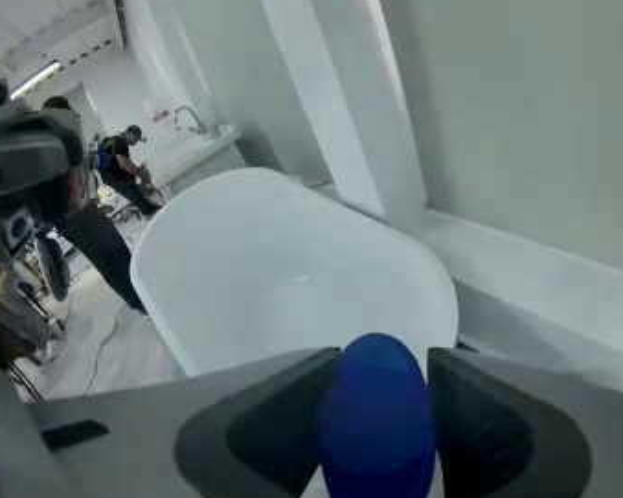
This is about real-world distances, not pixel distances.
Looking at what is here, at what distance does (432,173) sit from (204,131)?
1538 mm

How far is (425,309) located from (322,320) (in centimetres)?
56.3

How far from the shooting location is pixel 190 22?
1413 mm

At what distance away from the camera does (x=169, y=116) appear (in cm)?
256.0

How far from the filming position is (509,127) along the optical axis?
43.1cm

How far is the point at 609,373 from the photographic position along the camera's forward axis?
355 mm

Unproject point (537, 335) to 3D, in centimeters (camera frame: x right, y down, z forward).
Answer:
(47.9, 21.2, 47.8)

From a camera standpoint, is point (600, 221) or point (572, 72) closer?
point (572, 72)

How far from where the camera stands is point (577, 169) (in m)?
0.355

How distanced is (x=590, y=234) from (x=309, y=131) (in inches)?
40.21

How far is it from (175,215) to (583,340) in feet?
4.822

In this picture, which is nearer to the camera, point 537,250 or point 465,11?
point 465,11

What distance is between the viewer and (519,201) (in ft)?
1.725

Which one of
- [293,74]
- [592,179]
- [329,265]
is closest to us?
[592,179]

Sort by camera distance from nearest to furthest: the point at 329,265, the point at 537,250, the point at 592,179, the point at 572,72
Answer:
the point at 572,72
the point at 592,179
the point at 537,250
the point at 329,265

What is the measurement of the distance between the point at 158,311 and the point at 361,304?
0.641m

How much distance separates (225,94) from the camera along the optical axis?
162.6 centimetres

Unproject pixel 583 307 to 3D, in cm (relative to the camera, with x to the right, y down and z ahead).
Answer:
(53.4, 14.5, 39.5)

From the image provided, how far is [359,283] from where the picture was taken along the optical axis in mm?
982

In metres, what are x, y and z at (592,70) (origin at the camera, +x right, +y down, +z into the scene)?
(0.421, -0.271, 0.231)

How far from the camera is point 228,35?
1.113 m

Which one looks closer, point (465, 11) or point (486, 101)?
point (465, 11)

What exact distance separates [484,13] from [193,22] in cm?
174.7
